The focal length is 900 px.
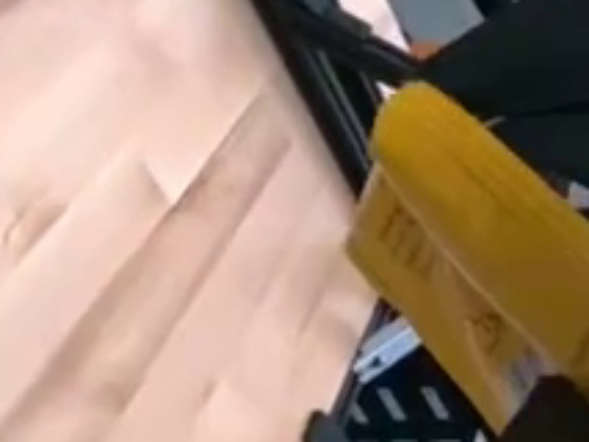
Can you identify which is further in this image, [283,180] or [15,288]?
[283,180]

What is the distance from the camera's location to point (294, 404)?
0.600 m

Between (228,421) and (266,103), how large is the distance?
0.700ft

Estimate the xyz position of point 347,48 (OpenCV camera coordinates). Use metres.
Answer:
(0.038, -0.118, 0.629)

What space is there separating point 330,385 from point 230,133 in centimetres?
18.9

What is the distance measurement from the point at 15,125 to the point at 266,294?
199 millimetres

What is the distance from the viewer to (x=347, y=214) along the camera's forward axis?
692 mm

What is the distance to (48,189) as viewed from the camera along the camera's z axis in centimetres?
46.6

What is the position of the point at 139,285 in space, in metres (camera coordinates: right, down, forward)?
(-0.078, 0.035, 0.505)

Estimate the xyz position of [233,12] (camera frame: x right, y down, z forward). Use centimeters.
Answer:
(-3.5, -13.4, 60.8)

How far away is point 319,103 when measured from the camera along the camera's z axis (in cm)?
66.3

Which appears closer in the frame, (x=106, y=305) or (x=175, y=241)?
(x=106, y=305)

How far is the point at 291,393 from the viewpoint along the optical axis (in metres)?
0.602

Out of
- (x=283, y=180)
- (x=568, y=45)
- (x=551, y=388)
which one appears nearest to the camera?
(x=551, y=388)

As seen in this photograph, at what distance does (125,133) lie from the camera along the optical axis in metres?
0.512

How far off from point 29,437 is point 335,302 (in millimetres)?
271

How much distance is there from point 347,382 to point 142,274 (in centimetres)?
21.0

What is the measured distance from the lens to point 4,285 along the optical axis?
437 millimetres

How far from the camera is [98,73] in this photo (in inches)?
19.87

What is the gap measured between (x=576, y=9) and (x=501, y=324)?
5.7 cm

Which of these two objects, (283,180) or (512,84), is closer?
(512,84)

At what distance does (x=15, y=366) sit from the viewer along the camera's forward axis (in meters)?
0.434

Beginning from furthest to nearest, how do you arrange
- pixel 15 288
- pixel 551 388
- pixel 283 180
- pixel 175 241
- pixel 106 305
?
pixel 283 180 → pixel 175 241 → pixel 106 305 → pixel 15 288 → pixel 551 388
